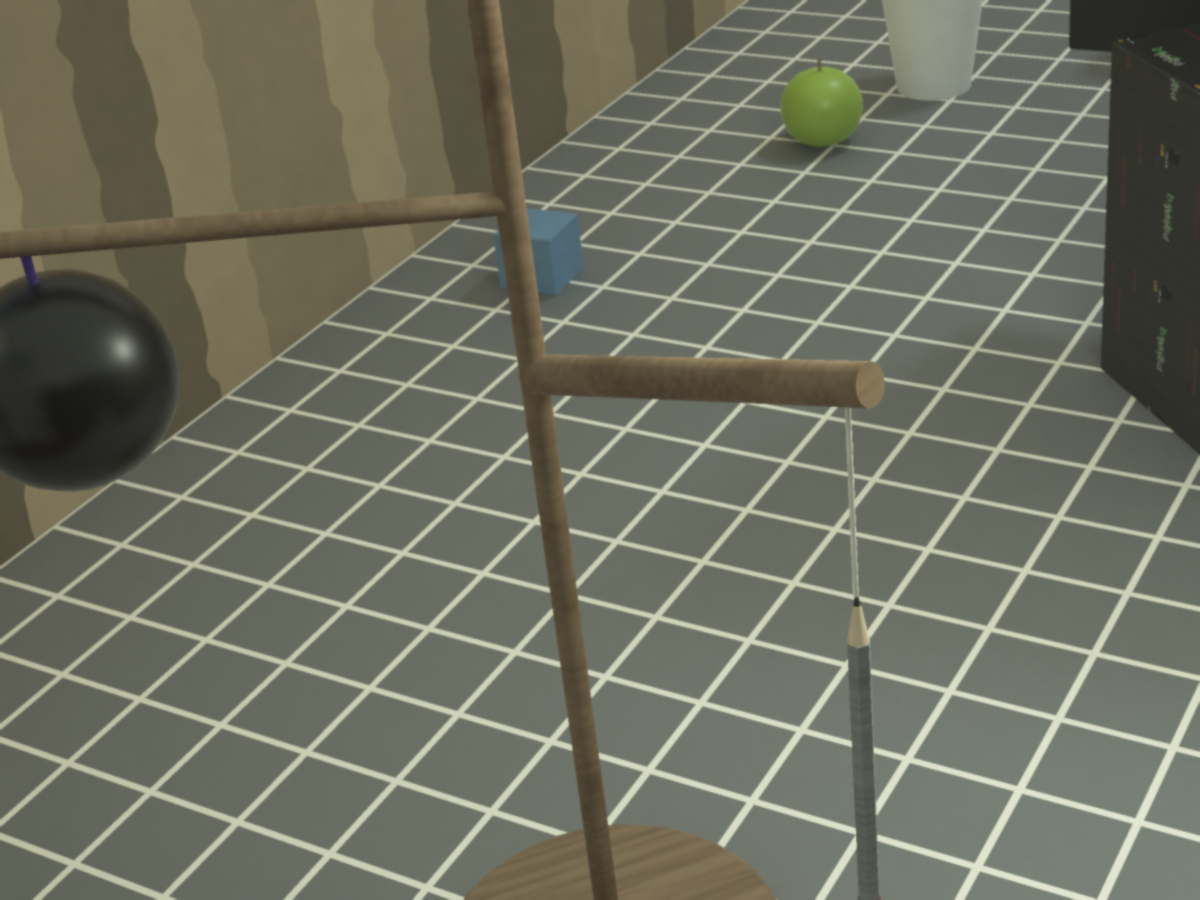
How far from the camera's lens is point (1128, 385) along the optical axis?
1114 millimetres

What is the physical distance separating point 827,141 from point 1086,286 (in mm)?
278

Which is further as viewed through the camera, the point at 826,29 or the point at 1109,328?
the point at 826,29

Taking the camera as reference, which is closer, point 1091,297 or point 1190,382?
point 1190,382

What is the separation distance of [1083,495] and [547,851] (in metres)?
0.375

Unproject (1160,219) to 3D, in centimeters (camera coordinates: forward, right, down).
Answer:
(103.5, 29.4, -12.1)

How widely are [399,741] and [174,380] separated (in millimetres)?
366

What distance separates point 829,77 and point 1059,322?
1.058ft

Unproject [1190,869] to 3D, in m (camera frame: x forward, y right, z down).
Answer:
(0.798, 0.239, 0.170)

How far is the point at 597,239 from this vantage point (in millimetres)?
1362

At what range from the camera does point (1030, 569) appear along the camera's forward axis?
3.227ft

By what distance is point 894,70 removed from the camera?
152.7 centimetres

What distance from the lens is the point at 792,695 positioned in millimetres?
918

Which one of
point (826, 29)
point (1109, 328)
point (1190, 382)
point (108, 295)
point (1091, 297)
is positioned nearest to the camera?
point (108, 295)

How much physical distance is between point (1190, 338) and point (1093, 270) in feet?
0.723

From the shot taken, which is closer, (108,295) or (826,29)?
(108,295)

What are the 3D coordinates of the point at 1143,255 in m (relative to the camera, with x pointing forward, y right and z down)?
(1.062, 0.293, -0.105)

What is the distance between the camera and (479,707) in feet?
3.066

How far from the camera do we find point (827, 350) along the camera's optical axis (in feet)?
3.920

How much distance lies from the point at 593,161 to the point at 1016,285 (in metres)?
0.374

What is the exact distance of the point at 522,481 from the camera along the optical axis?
1103 mm

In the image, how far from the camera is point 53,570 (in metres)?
1.074

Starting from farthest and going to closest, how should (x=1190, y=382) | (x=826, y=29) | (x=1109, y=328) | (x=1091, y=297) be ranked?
(x=826, y=29) > (x=1091, y=297) > (x=1109, y=328) > (x=1190, y=382)
